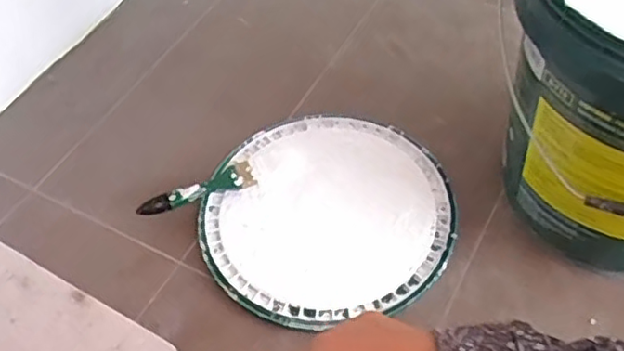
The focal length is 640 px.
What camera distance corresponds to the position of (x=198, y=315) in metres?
0.720

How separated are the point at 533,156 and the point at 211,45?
0.553 metres

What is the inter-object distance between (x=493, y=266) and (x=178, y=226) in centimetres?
39.0

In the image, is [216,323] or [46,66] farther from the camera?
[46,66]

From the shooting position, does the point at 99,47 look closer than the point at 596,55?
No

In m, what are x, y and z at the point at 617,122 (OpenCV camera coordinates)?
(0.257, -0.045, 0.536)

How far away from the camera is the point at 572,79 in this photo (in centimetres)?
54.1

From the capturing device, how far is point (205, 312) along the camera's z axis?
0.719 meters

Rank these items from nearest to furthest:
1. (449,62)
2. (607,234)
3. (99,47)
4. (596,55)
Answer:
(596,55) < (607,234) < (449,62) < (99,47)

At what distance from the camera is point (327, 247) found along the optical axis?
761mm

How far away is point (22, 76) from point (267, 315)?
0.607 meters

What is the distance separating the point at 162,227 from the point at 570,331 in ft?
1.630

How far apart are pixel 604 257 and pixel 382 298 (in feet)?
0.816

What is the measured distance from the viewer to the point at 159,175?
88.5 centimetres

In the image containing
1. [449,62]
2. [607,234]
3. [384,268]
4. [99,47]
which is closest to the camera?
[607,234]

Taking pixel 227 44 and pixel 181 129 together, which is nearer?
pixel 181 129

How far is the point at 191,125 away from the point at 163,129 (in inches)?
1.59

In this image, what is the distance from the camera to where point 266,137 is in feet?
2.883

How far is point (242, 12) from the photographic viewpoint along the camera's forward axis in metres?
1.106

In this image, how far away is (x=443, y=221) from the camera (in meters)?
0.780

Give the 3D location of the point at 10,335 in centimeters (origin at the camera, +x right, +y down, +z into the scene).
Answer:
(-34.5, 18.3, 73.0)

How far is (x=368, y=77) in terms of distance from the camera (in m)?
1.004

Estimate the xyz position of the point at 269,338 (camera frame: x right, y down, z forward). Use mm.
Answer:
(-46, 177, 694)
